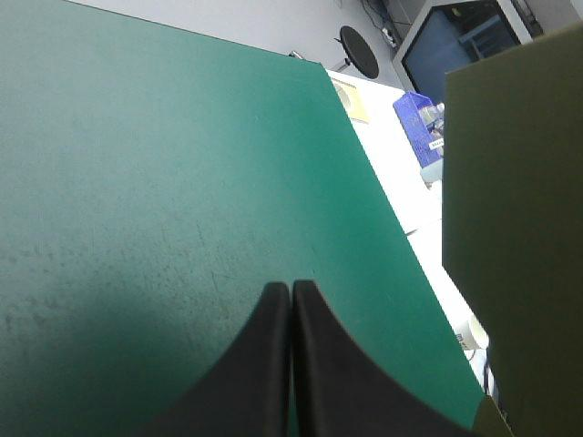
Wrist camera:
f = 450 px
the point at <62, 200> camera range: 15.9 inches
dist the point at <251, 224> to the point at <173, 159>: 5.1 inches
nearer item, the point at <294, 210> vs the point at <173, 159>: the point at <173, 159>
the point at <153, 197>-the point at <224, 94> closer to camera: the point at <153, 197>
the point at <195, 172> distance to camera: 21.4 inches
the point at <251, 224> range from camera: 22.8 inches
